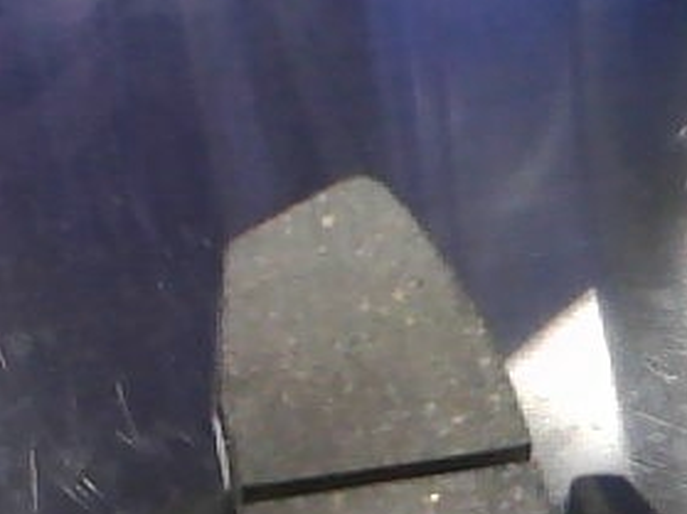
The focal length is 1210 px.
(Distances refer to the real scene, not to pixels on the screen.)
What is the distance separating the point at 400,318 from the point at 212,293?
0.208 metres

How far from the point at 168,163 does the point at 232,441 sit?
9.63 inches

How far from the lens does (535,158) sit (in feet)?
1.245

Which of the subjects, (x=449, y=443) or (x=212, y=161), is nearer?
(x=449, y=443)

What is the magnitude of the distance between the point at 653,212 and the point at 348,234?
23.6 centimetres

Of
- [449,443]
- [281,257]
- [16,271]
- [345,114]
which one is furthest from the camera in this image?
[345,114]

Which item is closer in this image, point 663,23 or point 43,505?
point 43,505

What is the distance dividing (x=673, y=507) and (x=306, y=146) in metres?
0.154

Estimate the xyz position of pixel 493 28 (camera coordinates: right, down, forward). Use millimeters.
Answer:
(51, -78, 411)

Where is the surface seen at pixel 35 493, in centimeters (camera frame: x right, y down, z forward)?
(-7.7, 6.0, 30.9)

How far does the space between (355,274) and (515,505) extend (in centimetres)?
3.7

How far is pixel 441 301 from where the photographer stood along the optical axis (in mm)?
143

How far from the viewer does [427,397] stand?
0.133 m

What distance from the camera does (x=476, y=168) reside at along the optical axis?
1.234 feet

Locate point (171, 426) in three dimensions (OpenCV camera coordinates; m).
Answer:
(-0.045, 0.045, 0.322)

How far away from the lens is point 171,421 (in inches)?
12.68

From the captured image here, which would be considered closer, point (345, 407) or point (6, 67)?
point (345, 407)

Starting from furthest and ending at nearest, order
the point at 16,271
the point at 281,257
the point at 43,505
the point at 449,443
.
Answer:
the point at 16,271, the point at 43,505, the point at 281,257, the point at 449,443

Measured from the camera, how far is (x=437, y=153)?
1.242ft

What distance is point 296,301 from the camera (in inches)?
5.74

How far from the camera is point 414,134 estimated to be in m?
0.383

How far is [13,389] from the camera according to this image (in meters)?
0.325

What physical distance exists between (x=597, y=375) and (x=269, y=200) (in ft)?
0.360
